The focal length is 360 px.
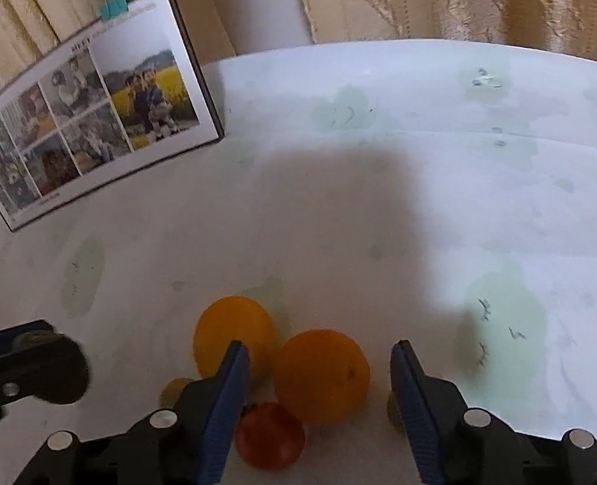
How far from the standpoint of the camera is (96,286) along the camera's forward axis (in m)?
0.23

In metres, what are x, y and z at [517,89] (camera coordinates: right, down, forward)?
(0.172, -0.125, 0.232)

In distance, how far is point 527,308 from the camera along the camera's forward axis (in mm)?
142

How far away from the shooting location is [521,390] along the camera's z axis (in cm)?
12.2

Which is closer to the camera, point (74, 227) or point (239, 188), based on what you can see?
point (239, 188)

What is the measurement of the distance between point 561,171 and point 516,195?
1.67 inches

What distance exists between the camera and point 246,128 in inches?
11.33

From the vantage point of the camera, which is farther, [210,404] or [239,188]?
[239,188]

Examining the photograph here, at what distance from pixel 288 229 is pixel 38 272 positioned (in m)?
0.24

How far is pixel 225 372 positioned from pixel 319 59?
0.938 feet

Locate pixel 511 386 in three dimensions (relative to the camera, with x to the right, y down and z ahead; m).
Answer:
(0.089, 0.060, 0.125)

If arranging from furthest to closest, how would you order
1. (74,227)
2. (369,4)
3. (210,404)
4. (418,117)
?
1. (369,4)
2. (74,227)
3. (418,117)
4. (210,404)

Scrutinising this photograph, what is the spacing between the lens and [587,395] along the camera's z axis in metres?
0.11

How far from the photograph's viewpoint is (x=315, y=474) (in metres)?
0.13

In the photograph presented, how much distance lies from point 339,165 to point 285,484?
0.18 m

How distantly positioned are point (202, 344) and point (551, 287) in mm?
165

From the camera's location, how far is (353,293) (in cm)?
17.4

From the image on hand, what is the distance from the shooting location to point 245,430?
0.417ft

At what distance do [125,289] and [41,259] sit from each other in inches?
5.43

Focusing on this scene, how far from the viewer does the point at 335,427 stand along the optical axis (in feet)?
0.45

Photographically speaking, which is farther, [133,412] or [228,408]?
[133,412]

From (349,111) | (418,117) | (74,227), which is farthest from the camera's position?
(74,227)

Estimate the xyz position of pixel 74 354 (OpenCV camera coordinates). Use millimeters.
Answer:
(-97, 46, 129)
